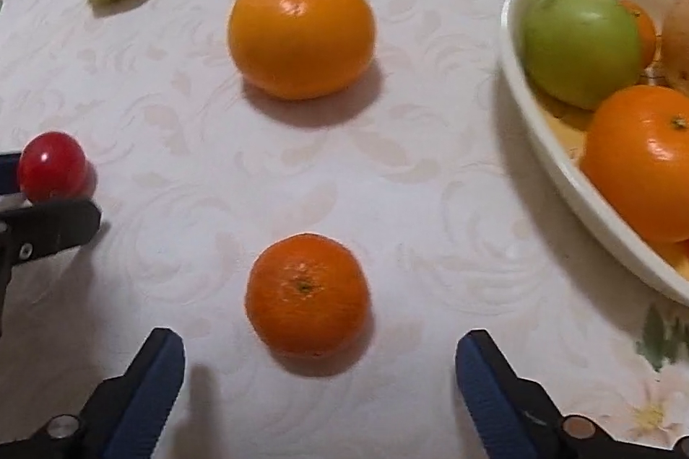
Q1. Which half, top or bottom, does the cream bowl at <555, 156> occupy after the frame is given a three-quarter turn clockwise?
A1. top

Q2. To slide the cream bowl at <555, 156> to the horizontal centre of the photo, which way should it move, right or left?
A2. left

